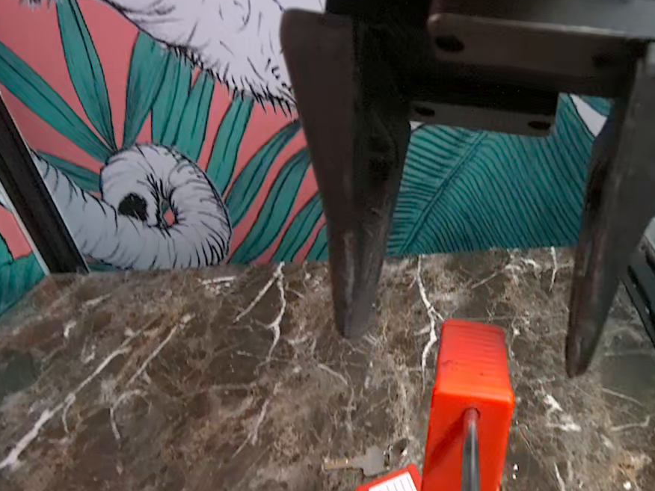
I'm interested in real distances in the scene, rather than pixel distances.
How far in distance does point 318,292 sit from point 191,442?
21.2cm

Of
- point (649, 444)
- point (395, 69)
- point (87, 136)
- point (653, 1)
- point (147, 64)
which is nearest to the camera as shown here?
point (653, 1)

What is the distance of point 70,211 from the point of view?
0.80 metres

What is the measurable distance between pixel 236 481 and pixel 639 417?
0.32 metres

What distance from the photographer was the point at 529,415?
0.38 metres

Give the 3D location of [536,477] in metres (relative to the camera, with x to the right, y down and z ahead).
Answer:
(0.152, 0.160, 0.334)

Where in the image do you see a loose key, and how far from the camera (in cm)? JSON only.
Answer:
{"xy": [368, 461], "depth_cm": 38.5}

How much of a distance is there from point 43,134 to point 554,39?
0.75m

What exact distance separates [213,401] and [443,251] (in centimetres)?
36.8

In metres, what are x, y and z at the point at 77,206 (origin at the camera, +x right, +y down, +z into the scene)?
(-0.312, -0.042, 0.793)

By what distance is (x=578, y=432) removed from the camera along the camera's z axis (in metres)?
0.36

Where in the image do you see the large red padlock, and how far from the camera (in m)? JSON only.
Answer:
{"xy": [469, 405], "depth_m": 0.114}

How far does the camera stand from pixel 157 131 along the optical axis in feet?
2.35

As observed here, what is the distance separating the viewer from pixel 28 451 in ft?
1.59

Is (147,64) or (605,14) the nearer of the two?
(605,14)

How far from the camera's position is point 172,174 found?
2.431ft

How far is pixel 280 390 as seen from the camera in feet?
1.57

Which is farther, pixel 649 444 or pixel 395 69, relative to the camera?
pixel 649 444

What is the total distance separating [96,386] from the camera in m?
0.54
